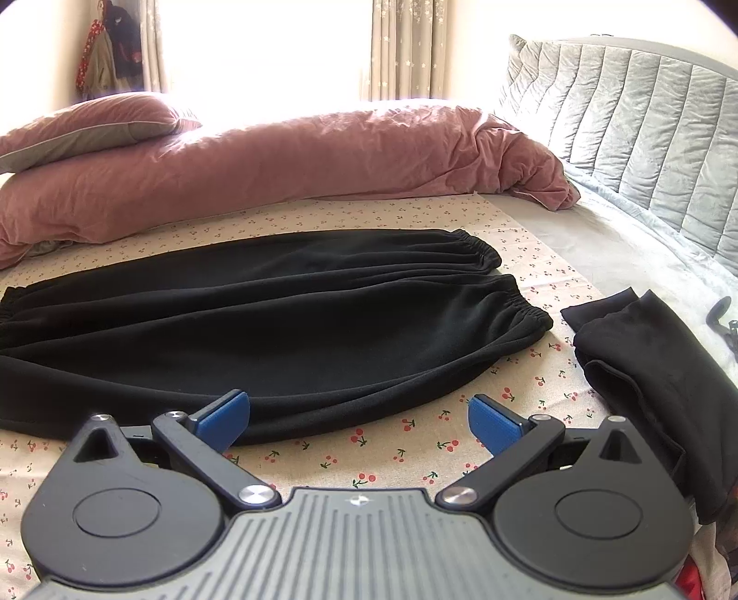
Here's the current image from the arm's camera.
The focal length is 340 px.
Prompt: Would you say the spot at (344, 456) is behind the spot at (619, 145), depth-wise, from the camera's view? Answer in JSON.
Response: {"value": false}

Prompt: Please tell me the depth of the spot at (599, 154) as seen from the camera. In millimeters, please. No need to be exact. Answer in JSON.
Response: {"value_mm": 874}

Prompt: Depth estimate for the spot at (210, 222), please. In millimeters, please. No need to be exact. Answer in JSON.
Response: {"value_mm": 629}

Prompt: In terms of distance from the camera, does the spot at (260, 175) exceed the spot at (607, 204)? Answer in JSON.
Response: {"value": false}

Prompt: distance camera the spot at (557, 270)
In millimeters, please. No need to be exact. Answer in JSON.
Response: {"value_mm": 514}

Prompt: Please compute the straight-line distance between the spot at (619, 145) and the spot at (599, 154). In millimeters, please. No need to be exact. Answer in JSON.
Response: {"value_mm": 95}

Prompt: How much distance lies between the spot at (210, 222) and the spot at (344, 456), point to point (millimeters)? No need to be exact. Answer in JSON.
Response: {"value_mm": 552}

